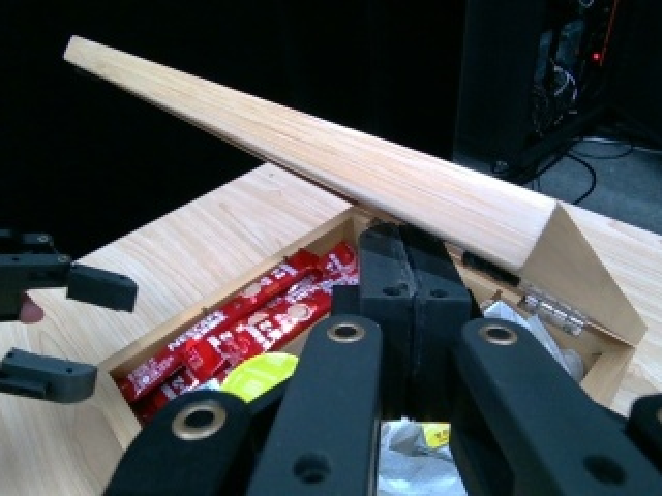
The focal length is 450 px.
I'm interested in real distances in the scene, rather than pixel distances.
### dist pixel (261, 313) to pixel (503, 94)?
around 57.2 inches

### Measure how far pixel (594, 164) and pixel (149, 257) are from each other.
around 68.0 inches

### What's the additional depth of pixel (594, 164) compared with pixel (149, 257)?
around 46.5 inches

### How far does pixel (195, 162) lie from the point of view of this shot?
around 41.7 inches

